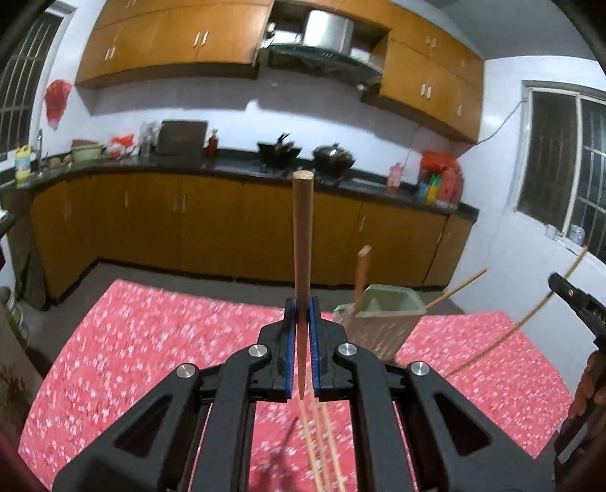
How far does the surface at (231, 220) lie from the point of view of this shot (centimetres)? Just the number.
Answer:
136.9
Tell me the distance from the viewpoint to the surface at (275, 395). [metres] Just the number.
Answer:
0.062
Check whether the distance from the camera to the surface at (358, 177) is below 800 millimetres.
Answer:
nope
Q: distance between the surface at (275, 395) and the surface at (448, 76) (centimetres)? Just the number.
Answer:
229.7
